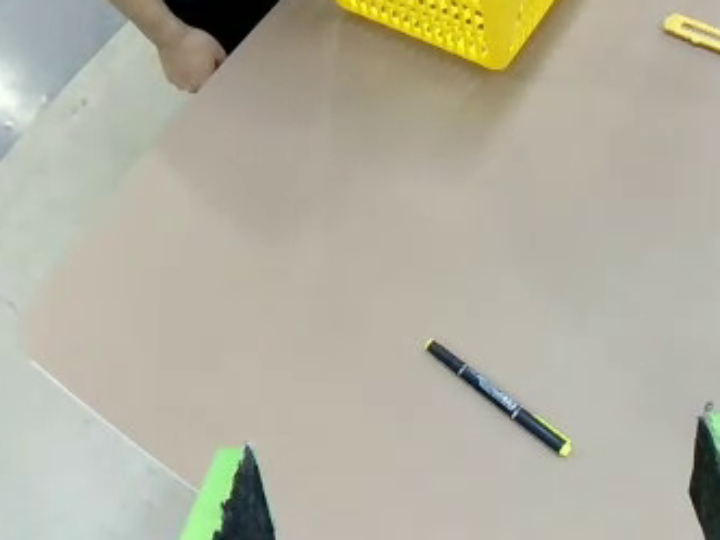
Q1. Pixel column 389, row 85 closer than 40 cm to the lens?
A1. no

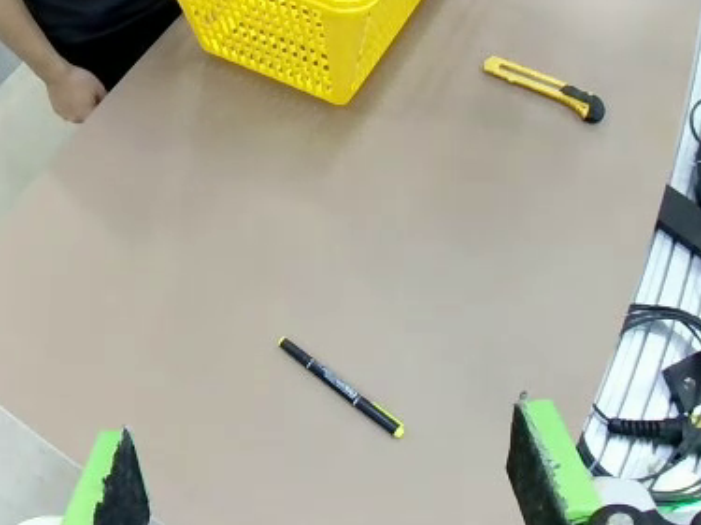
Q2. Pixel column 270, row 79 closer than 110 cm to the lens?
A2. yes

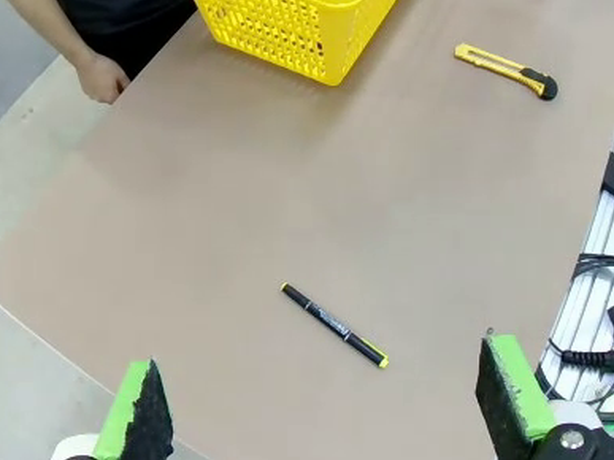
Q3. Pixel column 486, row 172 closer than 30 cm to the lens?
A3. no

